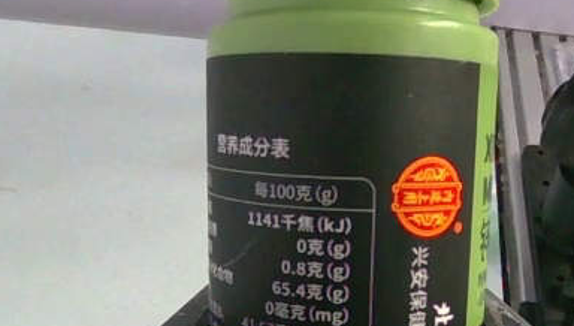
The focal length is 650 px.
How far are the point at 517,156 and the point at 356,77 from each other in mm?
495

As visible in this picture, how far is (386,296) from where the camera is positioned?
0.093 meters

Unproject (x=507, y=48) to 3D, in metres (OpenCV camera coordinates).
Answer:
(0.237, -0.123, 0.680)

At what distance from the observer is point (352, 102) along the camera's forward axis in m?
0.090

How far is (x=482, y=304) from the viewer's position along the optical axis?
10.6cm

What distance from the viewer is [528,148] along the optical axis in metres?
0.541

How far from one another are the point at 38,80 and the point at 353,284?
0.609m

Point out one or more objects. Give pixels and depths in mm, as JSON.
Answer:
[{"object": "green bottle", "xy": [350, 234], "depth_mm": 92}]

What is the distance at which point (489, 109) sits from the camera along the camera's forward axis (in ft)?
0.333

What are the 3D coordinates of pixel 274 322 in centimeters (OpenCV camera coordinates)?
(-0.2, 2.4, 9.6)

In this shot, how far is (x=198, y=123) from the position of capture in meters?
0.587

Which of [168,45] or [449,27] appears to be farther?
[168,45]

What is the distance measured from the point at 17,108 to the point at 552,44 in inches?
21.24

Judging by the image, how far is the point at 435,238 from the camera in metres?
0.094

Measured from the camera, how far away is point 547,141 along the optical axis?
398 millimetres

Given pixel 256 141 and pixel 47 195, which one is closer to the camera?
pixel 256 141

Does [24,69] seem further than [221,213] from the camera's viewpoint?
Yes

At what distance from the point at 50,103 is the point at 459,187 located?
0.571 meters
